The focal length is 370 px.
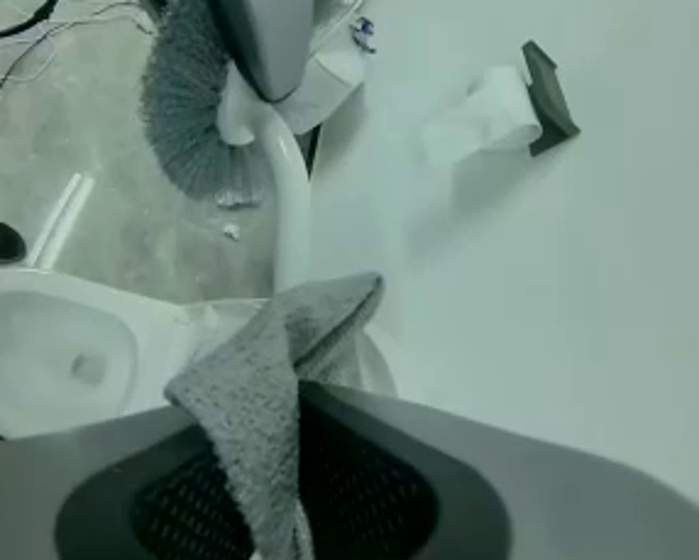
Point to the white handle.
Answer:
(282, 206)

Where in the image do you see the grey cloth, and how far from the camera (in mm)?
(255, 426), 87 mm

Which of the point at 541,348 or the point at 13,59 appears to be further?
the point at 13,59

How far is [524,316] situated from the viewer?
22.06 inches

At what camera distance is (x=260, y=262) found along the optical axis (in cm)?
137.8

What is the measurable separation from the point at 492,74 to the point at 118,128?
4.048 ft

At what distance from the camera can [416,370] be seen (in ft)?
2.340

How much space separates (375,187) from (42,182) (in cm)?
107.6

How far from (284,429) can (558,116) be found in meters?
0.636

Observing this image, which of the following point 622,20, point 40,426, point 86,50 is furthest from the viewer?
point 86,50

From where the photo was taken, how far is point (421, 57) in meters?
1.027

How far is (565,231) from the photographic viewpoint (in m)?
0.536

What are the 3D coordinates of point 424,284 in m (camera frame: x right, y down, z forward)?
(0.153, 0.012, 0.767)

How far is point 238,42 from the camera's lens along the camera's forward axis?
109mm

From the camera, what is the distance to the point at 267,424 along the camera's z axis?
90 mm

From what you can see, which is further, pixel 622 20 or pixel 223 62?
pixel 622 20

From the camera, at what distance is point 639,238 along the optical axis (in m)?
0.435

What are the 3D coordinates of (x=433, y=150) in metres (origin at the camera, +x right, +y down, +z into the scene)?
(0.161, -0.236, 0.654)

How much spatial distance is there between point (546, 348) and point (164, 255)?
44.27 inches
